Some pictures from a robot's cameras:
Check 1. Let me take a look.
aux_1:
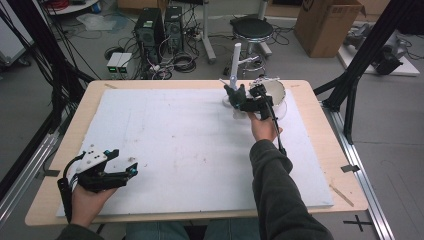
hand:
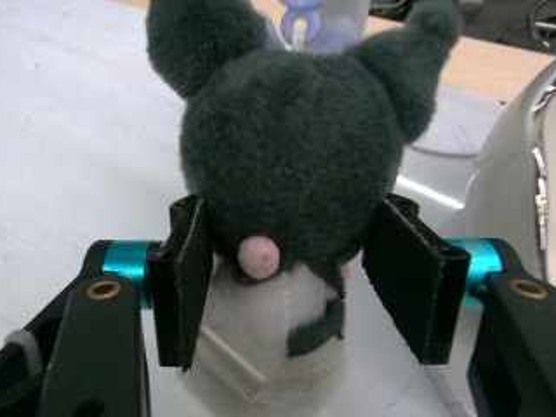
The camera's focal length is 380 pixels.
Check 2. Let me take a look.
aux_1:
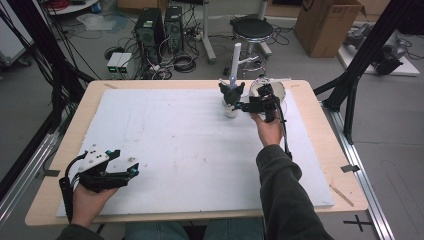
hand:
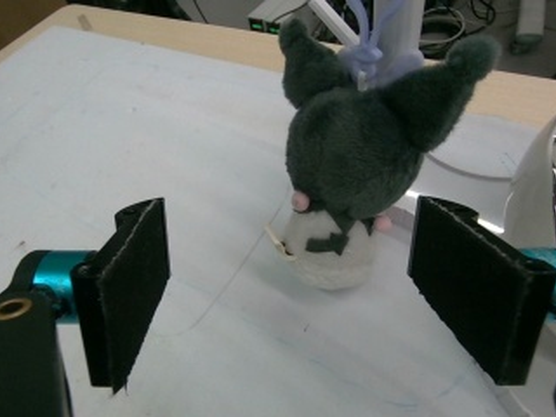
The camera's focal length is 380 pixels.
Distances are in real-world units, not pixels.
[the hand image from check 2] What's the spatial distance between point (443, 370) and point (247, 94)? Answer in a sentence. In the real scene, point (443, 370) and point (247, 94) are separated by 253 mm, point to point.
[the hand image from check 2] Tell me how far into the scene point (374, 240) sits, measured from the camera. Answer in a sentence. The camera sees point (374, 240) at a depth of 195 mm.
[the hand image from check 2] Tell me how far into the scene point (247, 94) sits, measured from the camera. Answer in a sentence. Point (247, 94) is at a depth of 331 mm.
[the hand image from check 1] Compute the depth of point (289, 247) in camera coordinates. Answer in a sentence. Point (289, 247) lies at roughly 85 mm from the camera.
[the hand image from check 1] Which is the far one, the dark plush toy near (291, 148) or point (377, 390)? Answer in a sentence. Of the dark plush toy near (291, 148) and point (377, 390), the one with the larger depth is point (377, 390).
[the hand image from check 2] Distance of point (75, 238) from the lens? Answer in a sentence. Measured from the camera, point (75, 238) is 267 mm away.
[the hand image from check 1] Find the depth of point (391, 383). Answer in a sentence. By my estimate, point (391, 383) is 160 mm from the camera.
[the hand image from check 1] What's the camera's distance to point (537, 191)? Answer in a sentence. Seen from the camera, point (537, 191) lies at a depth of 105 mm.
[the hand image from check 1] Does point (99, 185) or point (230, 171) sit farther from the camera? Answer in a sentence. Measured from the camera, the farther of point (99, 185) and point (230, 171) is point (99, 185).
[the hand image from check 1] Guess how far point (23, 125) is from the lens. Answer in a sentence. The depth of point (23, 125) is 247 mm.
